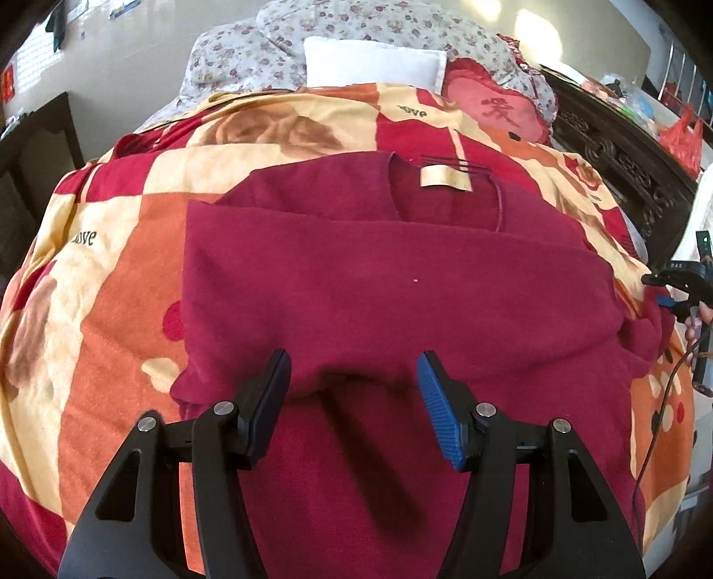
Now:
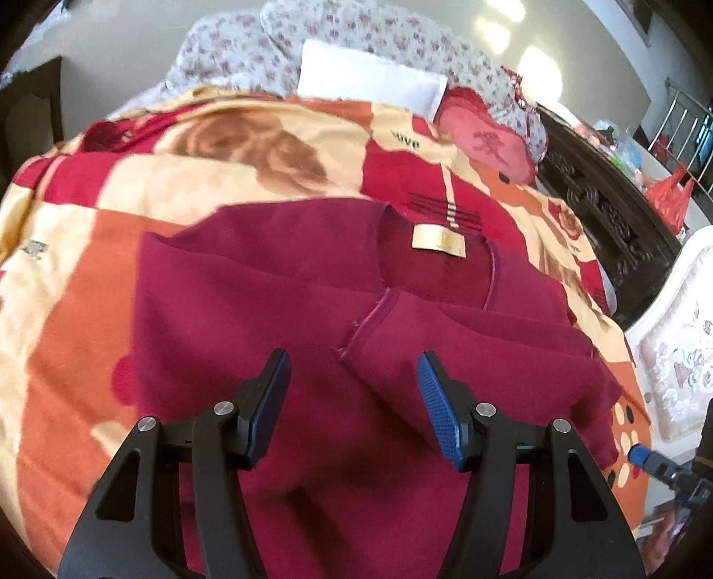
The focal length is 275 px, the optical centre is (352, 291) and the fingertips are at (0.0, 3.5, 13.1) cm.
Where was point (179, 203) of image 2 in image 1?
[218, 176]
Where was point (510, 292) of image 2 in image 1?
[520, 219]
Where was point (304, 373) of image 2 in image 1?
[329, 295]
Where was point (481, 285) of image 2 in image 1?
[490, 213]
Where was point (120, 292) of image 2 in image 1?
[170, 253]
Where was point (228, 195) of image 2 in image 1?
[258, 165]
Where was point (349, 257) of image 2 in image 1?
[365, 197]
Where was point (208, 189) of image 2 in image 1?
[241, 162]
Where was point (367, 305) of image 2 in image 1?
[384, 232]
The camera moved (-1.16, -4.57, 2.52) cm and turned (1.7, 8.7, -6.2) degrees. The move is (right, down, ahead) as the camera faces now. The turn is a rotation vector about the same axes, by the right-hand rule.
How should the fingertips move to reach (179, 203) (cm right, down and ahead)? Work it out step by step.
Same point in image 1: (218, 176)
Lens distortion: too large to triangulate
Depth by eye ≈ 17.0 cm
Right of the camera ≈ -13.0 cm
Down from the camera ≈ -6.6 cm
Offset = (right, down, depth) - fingertips = (-13.0, -6.6, 17.0) - (0.0, 3.5, 13.1) = (-13.0, -10.1, 3.9) cm
Between the fingers? no
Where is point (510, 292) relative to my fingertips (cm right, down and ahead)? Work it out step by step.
Same point in image 1: (520, 219)
Lens distortion: too large to triangulate
Depth by eye ≈ 21.0 cm
Right of the camera ≈ 13.6 cm
Down from the camera ≈ 0.1 cm
Offset = (right, down, depth) - fingertips = (13.6, 0.1, 21.0) - (0.0, 3.5, 13.1) = (13.6, -3.4, 7.9) cm
Between the fingers? no
